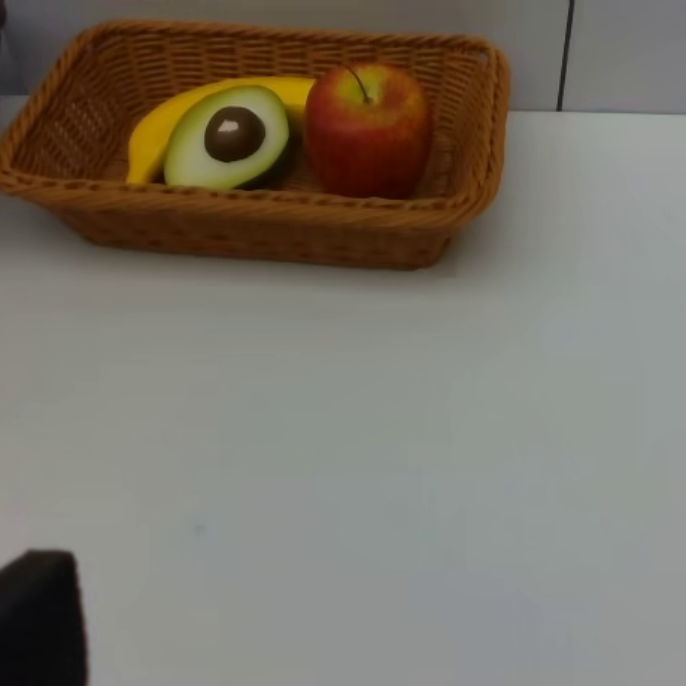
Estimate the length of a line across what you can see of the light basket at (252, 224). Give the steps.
Physical size ≈ 30.0 cm
Edge pixels: (4, 130), (502, 156)
Size in pixels = √((502 - 4)² + (156 - 130)²) = 499 px
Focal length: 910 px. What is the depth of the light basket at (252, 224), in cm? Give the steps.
Depth = focal length × physical size / size in pixels = 910 × 30.0 / 499 = 54.7 cm
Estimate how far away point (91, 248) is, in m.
0.580
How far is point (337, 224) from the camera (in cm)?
51.3
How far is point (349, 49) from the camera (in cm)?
64.8
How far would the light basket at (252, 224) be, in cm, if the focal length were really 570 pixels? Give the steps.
Depth = focal length × physical size / size in pixels = 570 × 30.0 / 499 = 34.3 cm
